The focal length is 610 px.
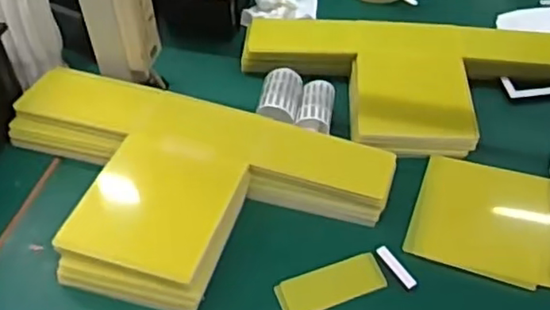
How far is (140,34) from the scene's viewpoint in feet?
2.320

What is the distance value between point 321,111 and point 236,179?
0.469 feet

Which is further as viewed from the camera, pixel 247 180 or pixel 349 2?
pixel 349 2

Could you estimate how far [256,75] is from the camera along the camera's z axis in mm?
795

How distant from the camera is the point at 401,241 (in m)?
0.619

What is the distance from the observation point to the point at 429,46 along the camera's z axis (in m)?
0.736

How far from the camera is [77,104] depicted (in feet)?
2.316

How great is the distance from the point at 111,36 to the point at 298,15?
10.92 inches

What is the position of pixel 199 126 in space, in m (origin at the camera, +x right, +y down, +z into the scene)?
(-0.078, -0.031, 0.670)

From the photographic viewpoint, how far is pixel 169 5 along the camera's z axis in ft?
2.788

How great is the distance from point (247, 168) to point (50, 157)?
0.231 m

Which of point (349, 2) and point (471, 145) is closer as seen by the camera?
point (471, 145)

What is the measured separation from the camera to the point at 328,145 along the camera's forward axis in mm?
655

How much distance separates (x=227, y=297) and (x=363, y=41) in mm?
366

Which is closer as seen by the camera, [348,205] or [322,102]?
[348,205]

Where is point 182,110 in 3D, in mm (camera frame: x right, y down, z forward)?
(-99, -50, 683)

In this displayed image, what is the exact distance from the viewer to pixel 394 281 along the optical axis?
1.940 ft

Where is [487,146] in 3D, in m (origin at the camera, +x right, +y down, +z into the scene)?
(0.274, -0.011, 0.763)

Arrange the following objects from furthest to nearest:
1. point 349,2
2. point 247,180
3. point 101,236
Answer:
1. point 349,2
2. point 247,180
3. point 101,236

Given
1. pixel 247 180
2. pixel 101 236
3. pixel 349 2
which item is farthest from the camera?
pixel 349 2

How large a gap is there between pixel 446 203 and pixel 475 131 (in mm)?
100

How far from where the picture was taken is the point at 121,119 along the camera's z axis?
0.688m

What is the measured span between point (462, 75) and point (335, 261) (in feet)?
0.920
